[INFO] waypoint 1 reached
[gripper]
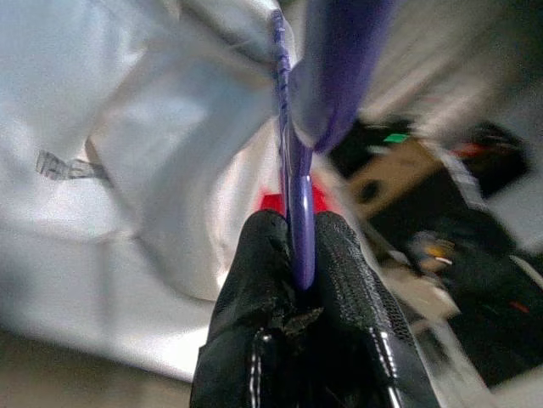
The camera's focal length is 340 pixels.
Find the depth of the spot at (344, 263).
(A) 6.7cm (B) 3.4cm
A
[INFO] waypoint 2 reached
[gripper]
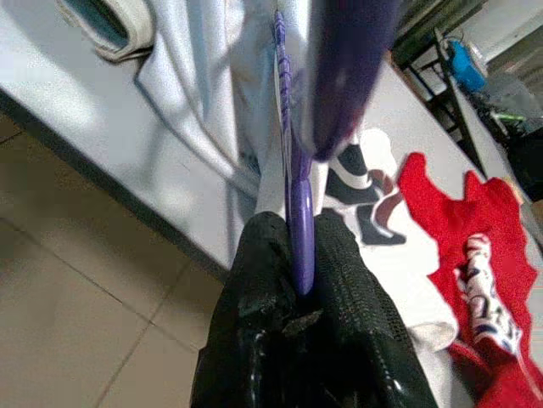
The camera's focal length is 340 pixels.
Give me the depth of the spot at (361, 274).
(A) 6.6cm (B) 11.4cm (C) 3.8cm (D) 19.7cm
A
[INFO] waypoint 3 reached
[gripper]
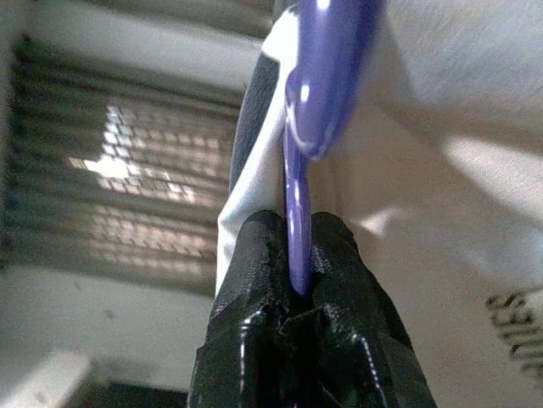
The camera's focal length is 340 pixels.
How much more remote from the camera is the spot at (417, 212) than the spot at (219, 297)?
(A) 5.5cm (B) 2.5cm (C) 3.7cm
C
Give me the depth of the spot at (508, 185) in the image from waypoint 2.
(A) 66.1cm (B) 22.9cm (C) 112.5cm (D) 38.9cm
A
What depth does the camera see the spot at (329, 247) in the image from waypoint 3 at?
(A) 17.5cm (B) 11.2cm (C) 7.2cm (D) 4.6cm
C
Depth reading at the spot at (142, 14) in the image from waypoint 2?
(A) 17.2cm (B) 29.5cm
A
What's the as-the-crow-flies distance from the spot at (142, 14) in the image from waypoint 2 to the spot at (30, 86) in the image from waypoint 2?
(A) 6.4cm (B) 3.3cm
A
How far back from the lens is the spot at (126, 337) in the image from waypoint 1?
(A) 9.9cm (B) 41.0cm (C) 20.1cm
C
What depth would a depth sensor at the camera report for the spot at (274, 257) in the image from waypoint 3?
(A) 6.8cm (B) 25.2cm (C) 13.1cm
A
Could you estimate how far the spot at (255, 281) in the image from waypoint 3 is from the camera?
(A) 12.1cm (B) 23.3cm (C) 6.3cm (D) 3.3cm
C
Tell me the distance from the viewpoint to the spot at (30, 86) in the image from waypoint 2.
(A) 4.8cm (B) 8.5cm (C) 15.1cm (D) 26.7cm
C
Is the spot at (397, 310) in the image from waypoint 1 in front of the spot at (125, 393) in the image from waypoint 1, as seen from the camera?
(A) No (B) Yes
B
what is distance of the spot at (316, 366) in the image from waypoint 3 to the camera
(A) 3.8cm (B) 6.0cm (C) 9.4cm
B
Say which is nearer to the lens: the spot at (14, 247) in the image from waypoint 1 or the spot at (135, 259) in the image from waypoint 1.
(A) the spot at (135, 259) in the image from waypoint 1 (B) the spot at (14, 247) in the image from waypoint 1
B
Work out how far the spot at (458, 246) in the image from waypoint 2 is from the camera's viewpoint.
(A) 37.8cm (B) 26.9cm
A
